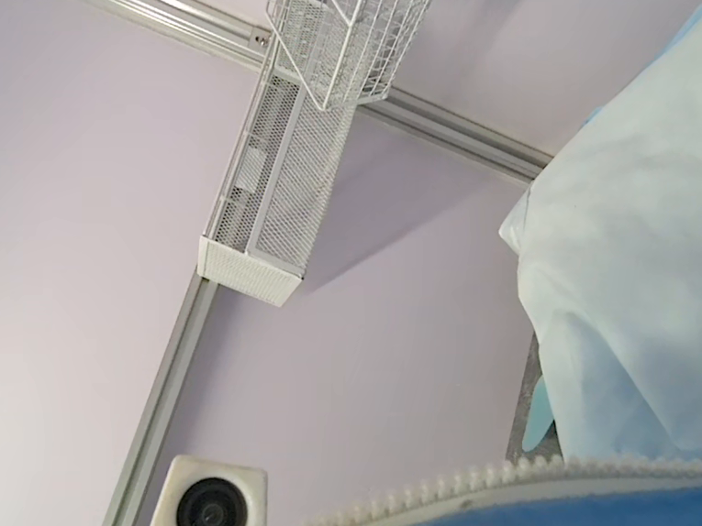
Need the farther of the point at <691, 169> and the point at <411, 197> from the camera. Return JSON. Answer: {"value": "point at <411, 197>"}
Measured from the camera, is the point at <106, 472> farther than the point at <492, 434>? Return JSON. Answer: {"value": false}
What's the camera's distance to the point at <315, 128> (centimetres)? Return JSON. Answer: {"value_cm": 62.1}
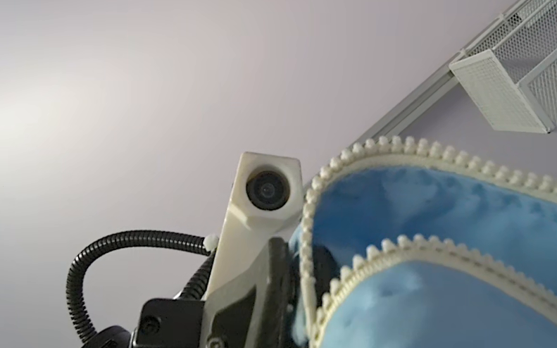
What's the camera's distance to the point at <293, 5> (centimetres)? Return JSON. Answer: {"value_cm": 63.8}
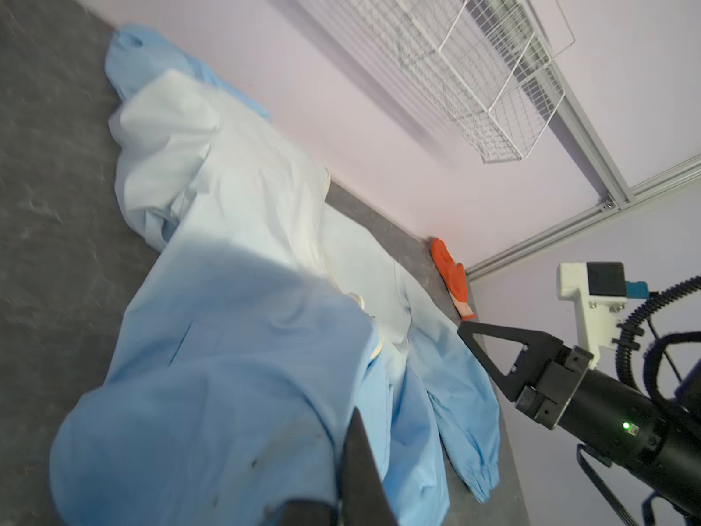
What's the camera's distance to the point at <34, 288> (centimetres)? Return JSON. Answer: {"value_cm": 24.5}
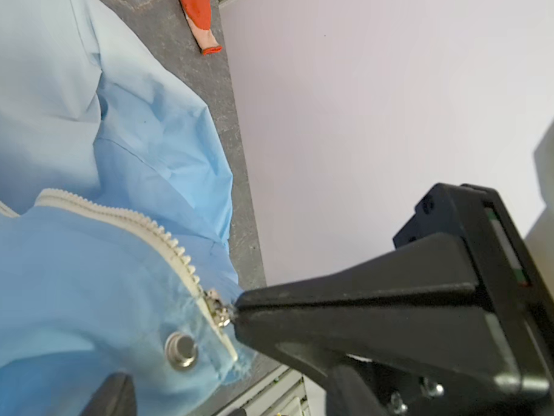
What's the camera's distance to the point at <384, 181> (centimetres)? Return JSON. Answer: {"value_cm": 76.8}
